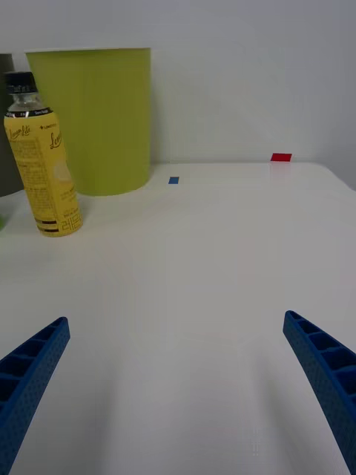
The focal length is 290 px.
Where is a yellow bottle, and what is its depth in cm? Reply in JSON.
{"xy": [44, 159], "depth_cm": 36.0}
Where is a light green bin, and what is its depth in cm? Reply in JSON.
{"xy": [93, 119], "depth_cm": 45.7}
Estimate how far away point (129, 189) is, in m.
0.55
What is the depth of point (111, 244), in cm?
40.2
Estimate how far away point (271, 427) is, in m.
0.20
